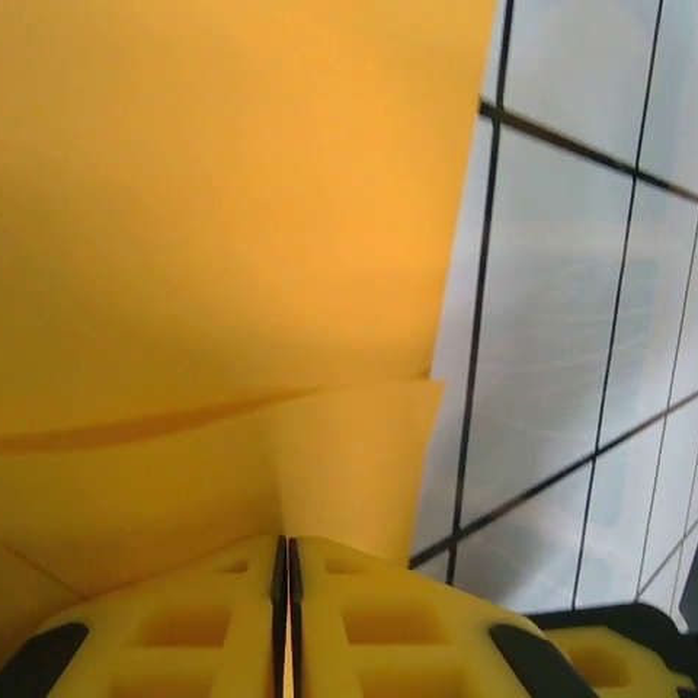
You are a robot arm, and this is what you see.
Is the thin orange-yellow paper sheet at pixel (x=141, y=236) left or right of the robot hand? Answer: My answer: left.
